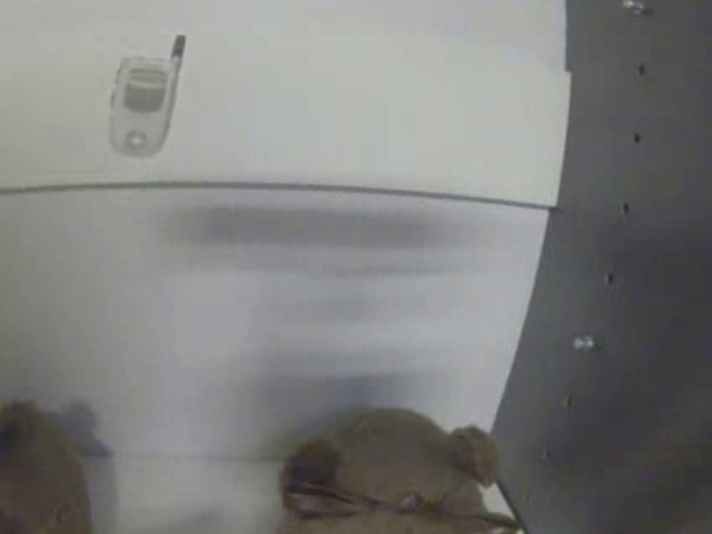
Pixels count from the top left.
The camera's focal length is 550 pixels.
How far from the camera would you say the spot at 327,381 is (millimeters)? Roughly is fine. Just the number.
268

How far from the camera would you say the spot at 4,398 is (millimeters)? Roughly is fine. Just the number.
239

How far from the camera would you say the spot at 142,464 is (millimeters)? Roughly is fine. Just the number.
258

